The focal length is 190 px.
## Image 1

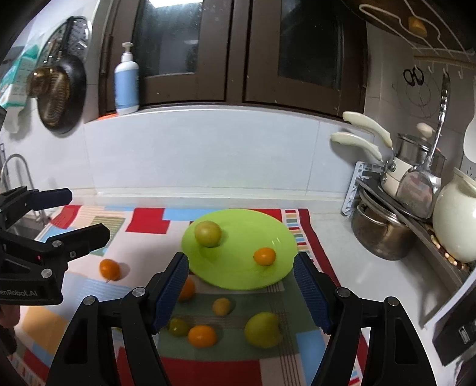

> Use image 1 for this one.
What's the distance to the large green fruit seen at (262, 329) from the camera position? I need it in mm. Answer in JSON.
{"answer_mm": 169}
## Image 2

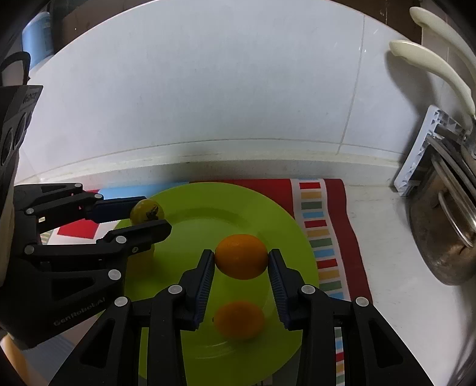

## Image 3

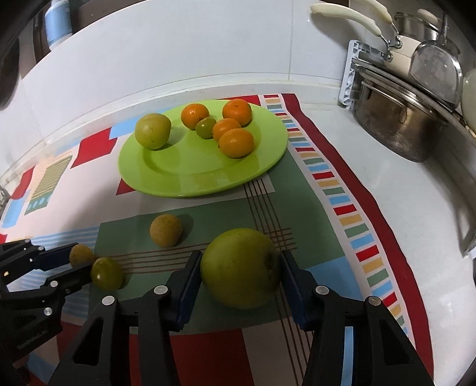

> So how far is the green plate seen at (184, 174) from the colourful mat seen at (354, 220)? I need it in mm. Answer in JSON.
{"answer_mm": 177}
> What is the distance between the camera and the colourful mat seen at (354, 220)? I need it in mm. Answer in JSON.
{"answer_mm": 152}
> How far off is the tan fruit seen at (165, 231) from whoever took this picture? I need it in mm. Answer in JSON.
{"answer_mm": 130}
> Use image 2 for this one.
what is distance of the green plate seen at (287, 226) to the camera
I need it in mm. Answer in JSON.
{"answer_mm": 180}
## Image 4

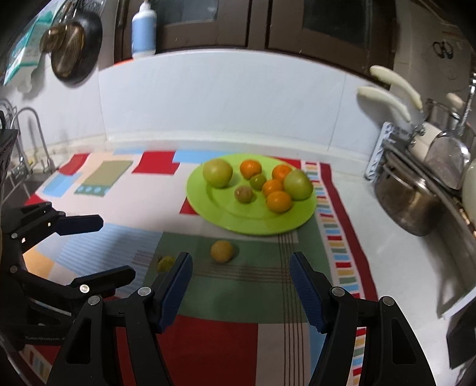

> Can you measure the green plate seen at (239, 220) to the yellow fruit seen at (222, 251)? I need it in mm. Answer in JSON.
{"answer_mm": 61}
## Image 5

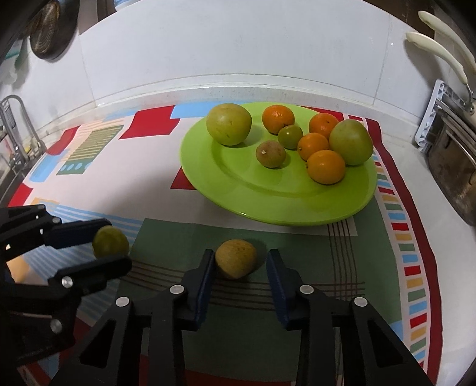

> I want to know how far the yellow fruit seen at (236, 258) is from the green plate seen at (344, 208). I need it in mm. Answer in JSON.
{"answer_mm": 95}
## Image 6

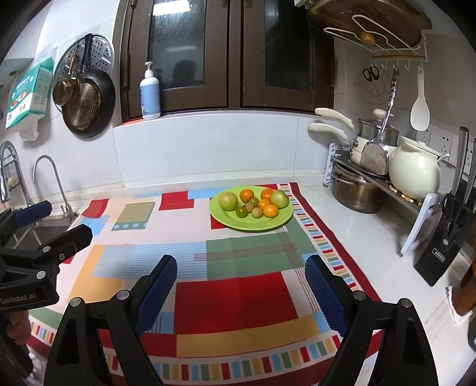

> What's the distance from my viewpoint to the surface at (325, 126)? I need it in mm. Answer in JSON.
{"answer_mm": 507}
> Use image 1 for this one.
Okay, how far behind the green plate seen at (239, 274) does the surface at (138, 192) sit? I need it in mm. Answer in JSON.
{"answer_mm": 150}
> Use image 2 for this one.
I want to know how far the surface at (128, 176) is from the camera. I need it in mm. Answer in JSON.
{"answer_mm": 232}
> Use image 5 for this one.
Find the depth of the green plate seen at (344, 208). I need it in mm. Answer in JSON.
{"answer_mm": 132}
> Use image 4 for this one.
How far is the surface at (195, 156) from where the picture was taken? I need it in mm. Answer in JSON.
{"answer_mm": 403}
